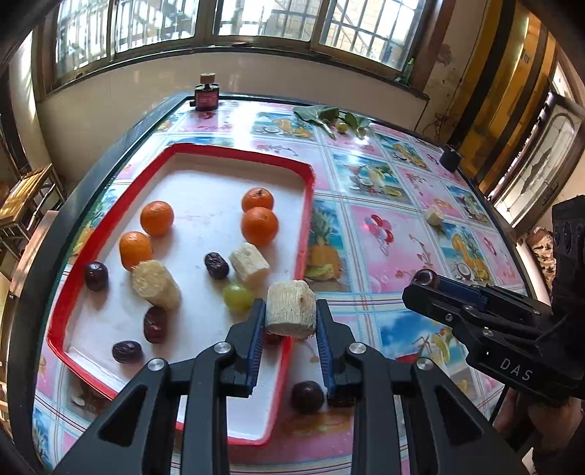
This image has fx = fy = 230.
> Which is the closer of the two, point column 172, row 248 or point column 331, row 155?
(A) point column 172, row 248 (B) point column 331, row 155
(A)
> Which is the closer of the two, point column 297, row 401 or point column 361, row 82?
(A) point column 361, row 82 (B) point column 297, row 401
(B)
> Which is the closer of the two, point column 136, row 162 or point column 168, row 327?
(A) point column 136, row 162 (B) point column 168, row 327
(B)
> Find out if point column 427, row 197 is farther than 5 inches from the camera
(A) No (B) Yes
(B)
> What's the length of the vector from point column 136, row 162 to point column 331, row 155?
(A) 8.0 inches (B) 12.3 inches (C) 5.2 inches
(B)
